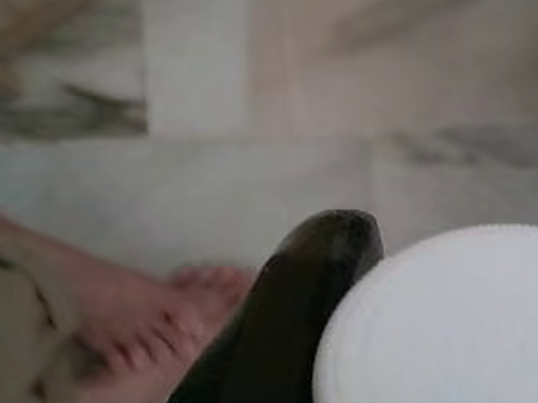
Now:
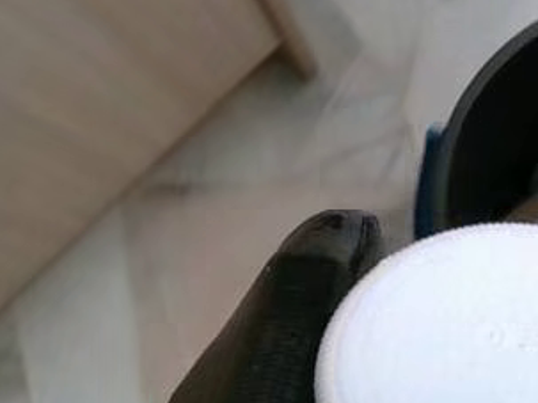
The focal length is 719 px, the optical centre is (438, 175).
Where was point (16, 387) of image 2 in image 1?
[133, 39]
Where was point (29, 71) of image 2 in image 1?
out of view
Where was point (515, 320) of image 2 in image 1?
moved
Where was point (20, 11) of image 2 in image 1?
out of view
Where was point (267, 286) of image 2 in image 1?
on the gripper
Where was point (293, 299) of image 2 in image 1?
on the gripper
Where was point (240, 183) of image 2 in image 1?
out of view
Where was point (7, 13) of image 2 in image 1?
out of view
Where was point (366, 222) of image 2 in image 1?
on the gripper
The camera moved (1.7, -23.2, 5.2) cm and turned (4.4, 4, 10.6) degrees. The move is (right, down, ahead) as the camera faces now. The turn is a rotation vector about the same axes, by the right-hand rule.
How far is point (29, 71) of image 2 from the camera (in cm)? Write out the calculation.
Match in image 1: out of view, so can't triangulate
Depth ≈ 44.2 cm
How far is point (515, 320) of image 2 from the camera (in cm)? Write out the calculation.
Match in image 1: it moved, so can't triangulate
Depth ≈ 6.3 cm
